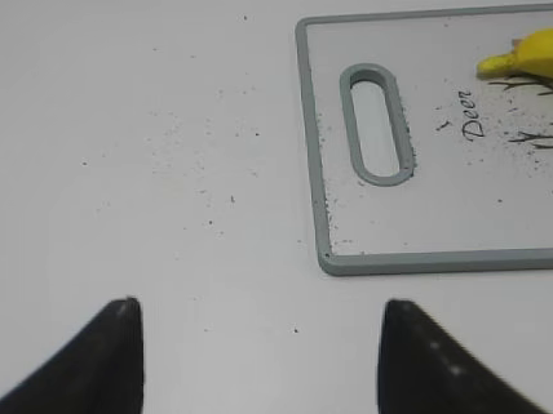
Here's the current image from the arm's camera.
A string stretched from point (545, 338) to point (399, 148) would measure 0.142 m.
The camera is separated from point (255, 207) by 0.402 m.
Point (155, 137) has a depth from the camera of 0.437 m.
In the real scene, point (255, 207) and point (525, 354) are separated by 0.173 m, point to point.
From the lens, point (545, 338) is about 0.351 m away.
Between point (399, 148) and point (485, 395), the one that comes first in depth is point (485, 395).
